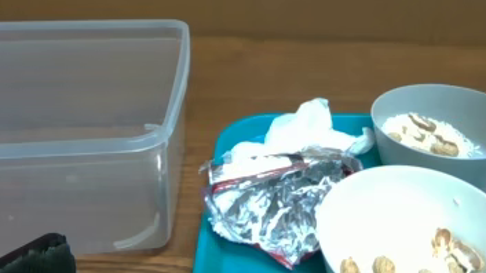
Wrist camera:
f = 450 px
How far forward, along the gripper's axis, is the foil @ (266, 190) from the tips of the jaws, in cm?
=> 17.8 centimetres
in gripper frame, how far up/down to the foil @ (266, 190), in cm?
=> 11.9 centimetres down
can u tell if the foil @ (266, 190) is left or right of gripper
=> left
